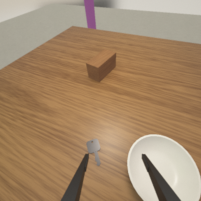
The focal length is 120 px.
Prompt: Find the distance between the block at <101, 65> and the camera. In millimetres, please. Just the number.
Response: 320

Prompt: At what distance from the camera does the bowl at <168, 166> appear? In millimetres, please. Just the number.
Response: 198

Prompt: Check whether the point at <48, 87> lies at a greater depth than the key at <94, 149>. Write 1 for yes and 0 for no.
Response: 1

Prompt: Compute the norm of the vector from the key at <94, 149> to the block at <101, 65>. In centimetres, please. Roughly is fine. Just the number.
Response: 21

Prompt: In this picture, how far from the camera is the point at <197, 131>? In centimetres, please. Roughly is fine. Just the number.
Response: 24

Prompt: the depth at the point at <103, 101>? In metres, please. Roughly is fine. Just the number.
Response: 0.31

